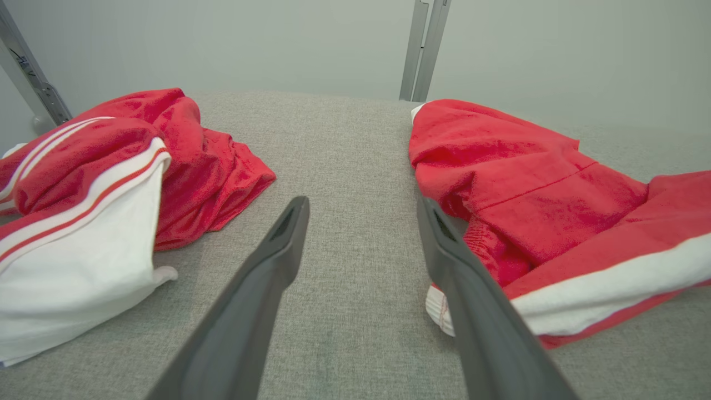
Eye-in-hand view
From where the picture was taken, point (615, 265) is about 13.8 centimetres away.
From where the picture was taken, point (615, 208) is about 19.4 centimetres away.
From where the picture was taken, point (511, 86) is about 70.6 centimetres away.
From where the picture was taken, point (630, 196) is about 20.2 centimetres away.
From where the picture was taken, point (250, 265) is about 7.4 centimetres away.
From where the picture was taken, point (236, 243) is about 20.3 centimetres away.
